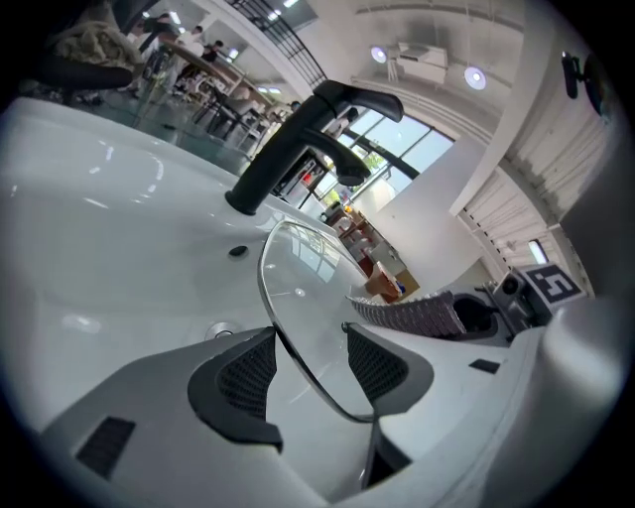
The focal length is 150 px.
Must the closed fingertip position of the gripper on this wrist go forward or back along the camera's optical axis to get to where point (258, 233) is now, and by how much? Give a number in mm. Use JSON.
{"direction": "forward", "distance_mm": 34}

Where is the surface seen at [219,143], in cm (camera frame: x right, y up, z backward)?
(-137.2, 154.8, -171.3)

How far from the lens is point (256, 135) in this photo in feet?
7.25

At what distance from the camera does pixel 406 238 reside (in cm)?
303.4

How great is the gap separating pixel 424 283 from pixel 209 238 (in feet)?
12.09

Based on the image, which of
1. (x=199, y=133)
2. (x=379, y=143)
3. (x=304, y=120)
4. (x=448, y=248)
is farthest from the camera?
(x=379, y=143)

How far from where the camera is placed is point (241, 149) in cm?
229.7

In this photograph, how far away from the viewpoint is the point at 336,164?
11.8 centimetres

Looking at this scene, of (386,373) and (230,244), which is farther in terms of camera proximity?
(230,244)

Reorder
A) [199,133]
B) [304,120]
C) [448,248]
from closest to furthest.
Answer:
[304,120] < [199,133] < [448,248]

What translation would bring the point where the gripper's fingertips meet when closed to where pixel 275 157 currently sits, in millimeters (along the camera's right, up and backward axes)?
(-48, 150, -31)

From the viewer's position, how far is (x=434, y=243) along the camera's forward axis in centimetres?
272.5

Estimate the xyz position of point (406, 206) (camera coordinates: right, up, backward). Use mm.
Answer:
(2170, 977, -3101)

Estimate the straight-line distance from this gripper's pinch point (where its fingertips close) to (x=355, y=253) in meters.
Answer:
3.10

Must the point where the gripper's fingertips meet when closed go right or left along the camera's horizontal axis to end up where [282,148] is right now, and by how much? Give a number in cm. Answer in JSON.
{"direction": "left", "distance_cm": 4.0}

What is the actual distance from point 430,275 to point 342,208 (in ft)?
7.93

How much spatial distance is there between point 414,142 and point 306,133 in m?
5.21

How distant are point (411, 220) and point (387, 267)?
278.6 centimetres

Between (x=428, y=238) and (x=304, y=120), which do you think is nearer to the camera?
(x=304, y=120)

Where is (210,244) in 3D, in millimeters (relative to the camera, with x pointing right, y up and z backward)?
(-89, 3, -116)

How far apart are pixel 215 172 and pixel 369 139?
5.44 metres

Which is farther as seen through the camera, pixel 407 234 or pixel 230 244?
pixel 407 234

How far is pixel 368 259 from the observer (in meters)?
1.08

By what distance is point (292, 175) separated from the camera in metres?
1.63

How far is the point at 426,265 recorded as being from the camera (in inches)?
108.83

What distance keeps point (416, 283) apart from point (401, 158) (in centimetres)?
336.3

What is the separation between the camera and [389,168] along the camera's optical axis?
3.64 metres
